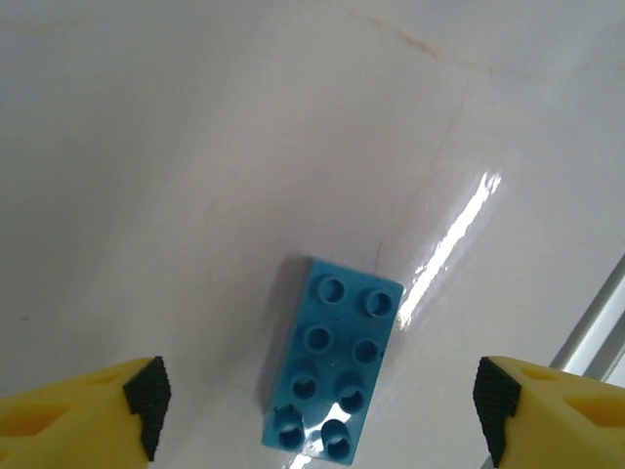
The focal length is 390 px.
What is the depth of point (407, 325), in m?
0.148
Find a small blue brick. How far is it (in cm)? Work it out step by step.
Position in the image: (348, 307)
Edge pixels: (287, 351), (376, 377)
Apparent size = sqrt((376 - 287)^2 + (377 - 351)^2) = 93 px
True size ≈ 3.1 cm
Distance from the camera = focal length * true size / apparent size = 390 * 3.1 / 93 = 13.0 cm
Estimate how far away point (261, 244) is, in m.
0.142
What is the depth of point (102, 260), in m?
0.136
